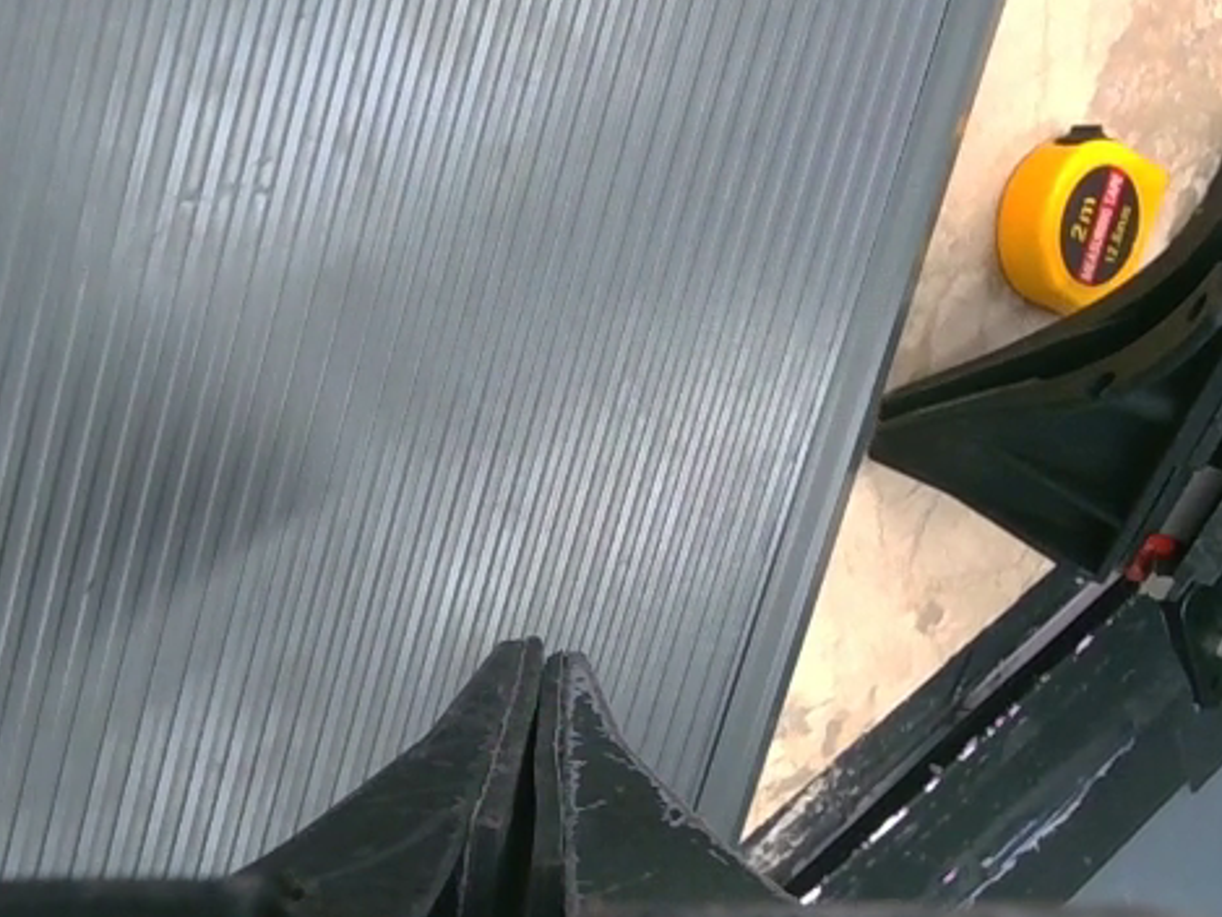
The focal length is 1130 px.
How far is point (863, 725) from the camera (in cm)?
40.9
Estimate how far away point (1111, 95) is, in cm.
39.2
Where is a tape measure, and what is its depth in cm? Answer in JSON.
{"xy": [1079, 201], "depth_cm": 37.0}
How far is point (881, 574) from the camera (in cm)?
39.4
